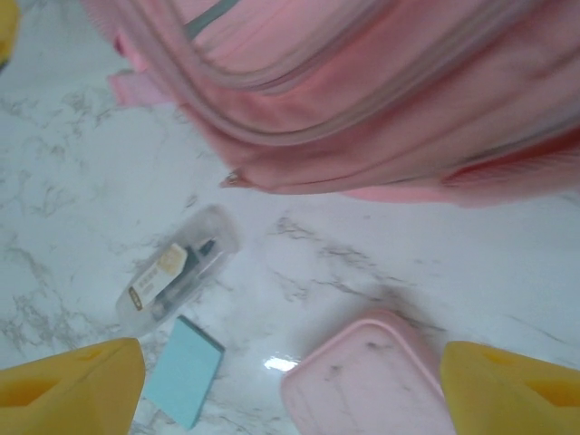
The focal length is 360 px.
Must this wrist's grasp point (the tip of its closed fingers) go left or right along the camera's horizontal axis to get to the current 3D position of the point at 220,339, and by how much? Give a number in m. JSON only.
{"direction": "left", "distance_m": 0.056}

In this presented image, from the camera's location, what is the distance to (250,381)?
26.4 centimetres

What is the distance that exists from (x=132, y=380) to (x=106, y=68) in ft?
1.09

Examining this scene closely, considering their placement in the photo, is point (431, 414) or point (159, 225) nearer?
point (431, 414)

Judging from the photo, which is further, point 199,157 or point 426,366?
point 199,157

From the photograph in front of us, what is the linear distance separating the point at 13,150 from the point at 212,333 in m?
0.33

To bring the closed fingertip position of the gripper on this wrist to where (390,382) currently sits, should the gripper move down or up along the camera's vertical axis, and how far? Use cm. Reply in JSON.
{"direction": "down", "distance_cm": 5.3}

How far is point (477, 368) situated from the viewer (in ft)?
0.25

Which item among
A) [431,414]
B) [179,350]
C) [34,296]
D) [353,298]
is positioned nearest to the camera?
[431,414]

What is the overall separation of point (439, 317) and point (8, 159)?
0.48 meters

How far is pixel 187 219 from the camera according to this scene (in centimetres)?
29.0

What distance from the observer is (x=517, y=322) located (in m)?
0.19

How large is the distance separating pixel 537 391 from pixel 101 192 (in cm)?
35.9

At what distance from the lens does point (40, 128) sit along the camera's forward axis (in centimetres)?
38.1

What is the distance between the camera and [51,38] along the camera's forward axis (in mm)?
370

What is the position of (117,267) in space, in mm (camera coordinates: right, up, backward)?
(-162, -47, -328)

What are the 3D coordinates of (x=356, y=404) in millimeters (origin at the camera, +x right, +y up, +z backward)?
(36, -104, -196)

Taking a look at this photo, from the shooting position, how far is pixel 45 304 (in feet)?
1.24

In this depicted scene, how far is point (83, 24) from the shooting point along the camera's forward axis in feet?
1.14

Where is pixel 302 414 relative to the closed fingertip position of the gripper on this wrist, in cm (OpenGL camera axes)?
(0.5, -8.2, -11.7)

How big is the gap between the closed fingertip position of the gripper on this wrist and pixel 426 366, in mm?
122

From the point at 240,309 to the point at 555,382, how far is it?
220 millimetres

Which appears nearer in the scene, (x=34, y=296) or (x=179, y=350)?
(x=179, y=350)

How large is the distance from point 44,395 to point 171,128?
0.26 m

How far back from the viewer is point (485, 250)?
0.639 feet

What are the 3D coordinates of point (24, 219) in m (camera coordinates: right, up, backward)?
(-0.301, -0.002, -0.395)

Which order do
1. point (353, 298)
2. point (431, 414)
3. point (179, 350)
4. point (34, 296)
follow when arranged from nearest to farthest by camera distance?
1. point (431, 414)
2. point (353, 298)
3. point (179, 350)
4. point (34, 296)
